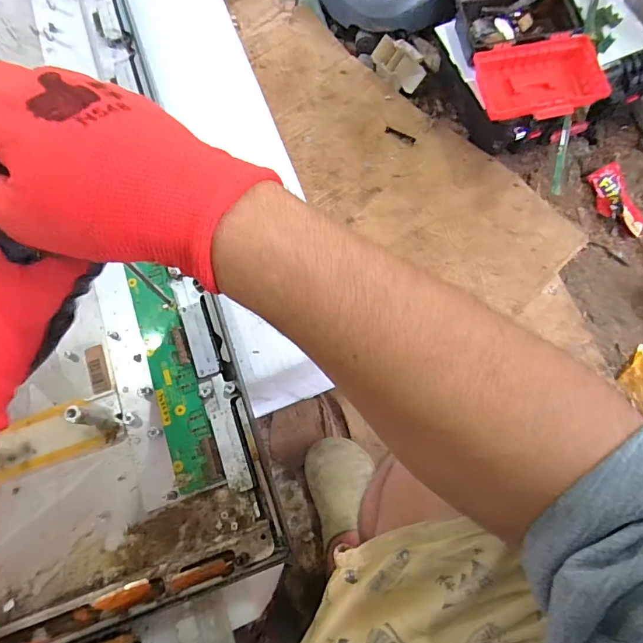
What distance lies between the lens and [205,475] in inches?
15.49

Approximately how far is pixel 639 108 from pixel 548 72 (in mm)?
269

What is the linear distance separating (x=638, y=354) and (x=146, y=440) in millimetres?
797

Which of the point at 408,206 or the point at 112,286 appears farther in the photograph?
the point at 408,206

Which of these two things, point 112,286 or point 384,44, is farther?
point 384,44

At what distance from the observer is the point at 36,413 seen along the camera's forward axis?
41.7cm

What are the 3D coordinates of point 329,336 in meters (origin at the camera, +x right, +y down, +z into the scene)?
(0.003, 0.007, 0.186)

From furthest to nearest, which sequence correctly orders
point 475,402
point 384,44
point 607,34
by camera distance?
point 384,44 → point 607,34 → point 475,402

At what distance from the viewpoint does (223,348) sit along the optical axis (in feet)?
1.379

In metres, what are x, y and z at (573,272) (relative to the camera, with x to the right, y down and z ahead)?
(0.475, -0.092, 0.801)

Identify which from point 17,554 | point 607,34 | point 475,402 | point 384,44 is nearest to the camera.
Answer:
point 475,402

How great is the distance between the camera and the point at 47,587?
378 millimetres

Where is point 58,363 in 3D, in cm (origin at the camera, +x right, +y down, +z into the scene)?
(-27.2, 4.4, 43.7)

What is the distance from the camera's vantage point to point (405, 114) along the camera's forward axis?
0.918 metres

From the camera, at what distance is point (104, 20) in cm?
55.8

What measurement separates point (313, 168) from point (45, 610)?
0.799 metres

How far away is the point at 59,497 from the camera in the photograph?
402 millimetres

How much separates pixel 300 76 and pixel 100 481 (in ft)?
3.016

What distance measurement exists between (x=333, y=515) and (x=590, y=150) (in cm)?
85.8

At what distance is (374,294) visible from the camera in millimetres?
183

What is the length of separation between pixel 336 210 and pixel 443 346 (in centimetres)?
69.6

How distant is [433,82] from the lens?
3.100 ft
